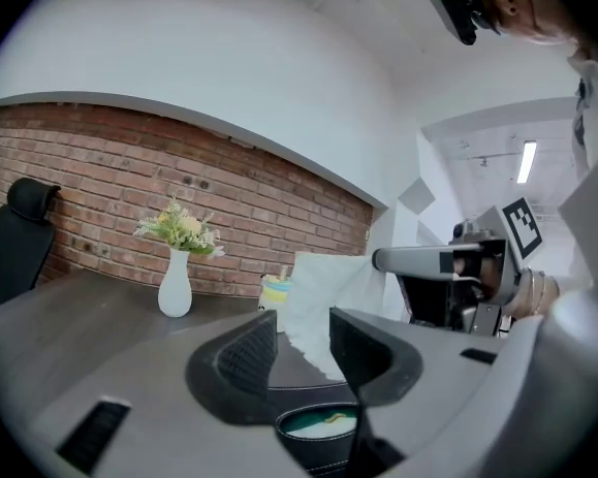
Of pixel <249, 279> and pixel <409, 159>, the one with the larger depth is pixel <409, 159>.
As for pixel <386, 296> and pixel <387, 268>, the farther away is pixel <386, 296>.
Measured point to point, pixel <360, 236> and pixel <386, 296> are 18.1 inches apart.
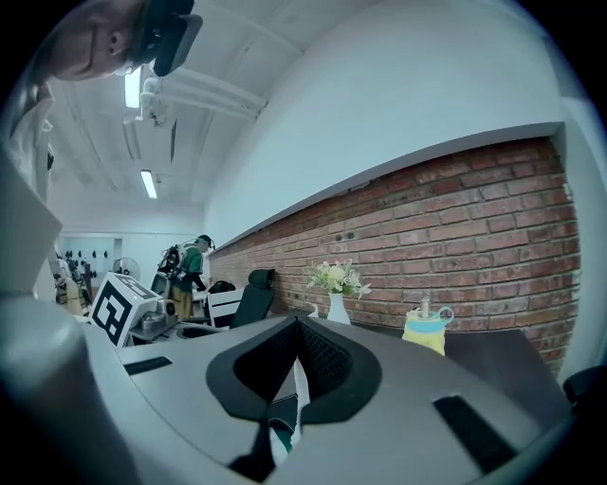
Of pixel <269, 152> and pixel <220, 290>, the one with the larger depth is pixel <220, 290>.
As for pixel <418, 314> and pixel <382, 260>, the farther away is pixel <382, 260>.
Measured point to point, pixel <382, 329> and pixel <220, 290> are 55.3 inches apart.
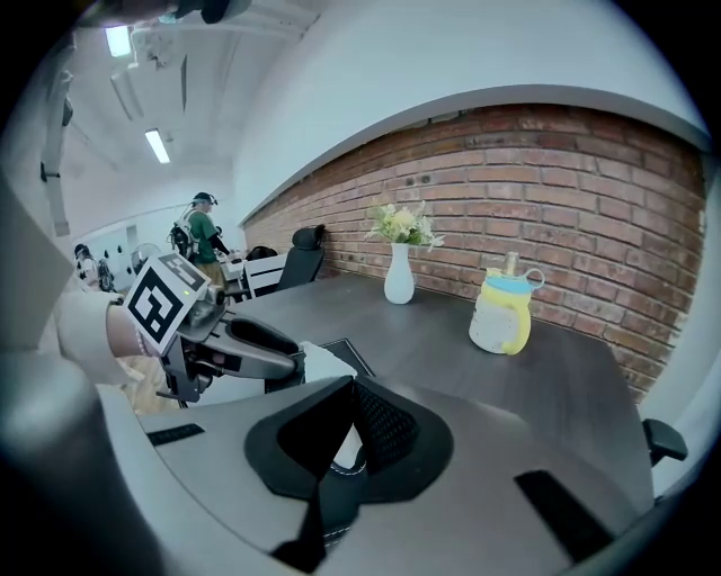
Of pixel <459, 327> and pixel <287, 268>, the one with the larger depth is pixel <287, 268>.
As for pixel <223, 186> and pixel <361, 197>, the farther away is pixel <223, 186>.
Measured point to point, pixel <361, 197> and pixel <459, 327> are 29.9 inches apart.
